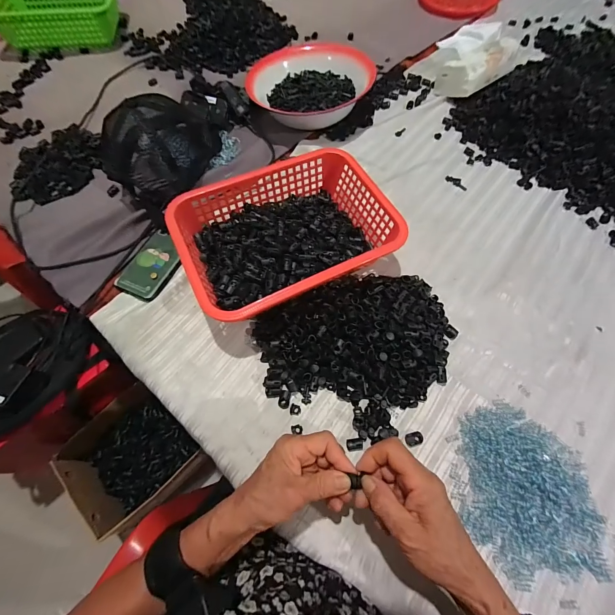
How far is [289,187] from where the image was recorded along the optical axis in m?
0.510

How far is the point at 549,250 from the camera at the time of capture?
1.638 feet

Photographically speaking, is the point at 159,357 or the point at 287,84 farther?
the point at 287,84

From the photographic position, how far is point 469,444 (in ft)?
1.232

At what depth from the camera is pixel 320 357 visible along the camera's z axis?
40.9 centimetres

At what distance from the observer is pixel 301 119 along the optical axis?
623 millimetres

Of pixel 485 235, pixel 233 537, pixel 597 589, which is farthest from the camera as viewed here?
pixel 485 235

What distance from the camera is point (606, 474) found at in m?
0.369

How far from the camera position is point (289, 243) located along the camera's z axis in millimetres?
460

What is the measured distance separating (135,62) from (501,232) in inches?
34.74

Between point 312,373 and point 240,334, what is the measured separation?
0.393 ft

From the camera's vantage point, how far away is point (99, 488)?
27.91 inches

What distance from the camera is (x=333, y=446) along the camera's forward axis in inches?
11.82

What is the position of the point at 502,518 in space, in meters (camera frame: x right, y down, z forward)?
(0.217, 0.234, 0.344)

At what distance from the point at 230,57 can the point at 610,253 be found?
0.866 meters

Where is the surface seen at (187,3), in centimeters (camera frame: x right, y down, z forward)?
(-33.4, -84.8, 86.4)

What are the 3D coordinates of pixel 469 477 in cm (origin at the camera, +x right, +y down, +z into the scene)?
(19.0, 20.0, 36.4)

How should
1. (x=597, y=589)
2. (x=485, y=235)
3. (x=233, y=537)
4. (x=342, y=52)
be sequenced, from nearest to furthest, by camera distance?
(x=233, y=537) → (x=597, y=589) → (x=485, y=235) → (x=342, y=52)

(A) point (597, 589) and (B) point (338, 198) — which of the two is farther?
(B) point (338, 198)

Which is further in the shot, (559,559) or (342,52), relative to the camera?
(342,52)

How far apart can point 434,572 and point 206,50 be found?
998mm

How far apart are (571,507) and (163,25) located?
1.283m

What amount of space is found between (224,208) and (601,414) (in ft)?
1.936
